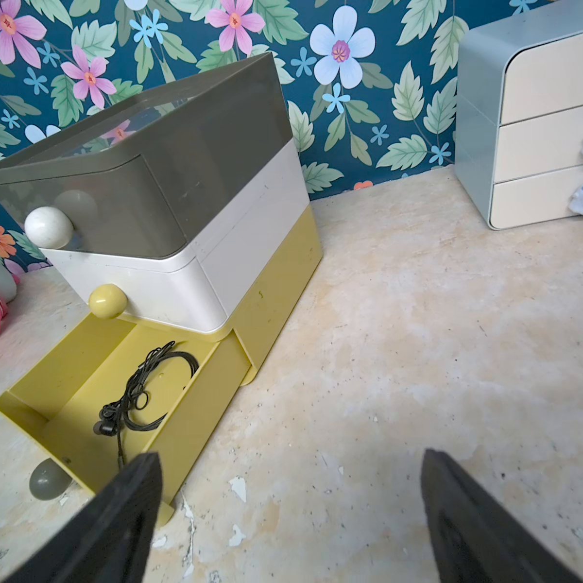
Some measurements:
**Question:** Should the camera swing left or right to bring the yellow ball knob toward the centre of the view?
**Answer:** left

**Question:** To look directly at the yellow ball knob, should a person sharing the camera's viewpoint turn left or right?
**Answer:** left

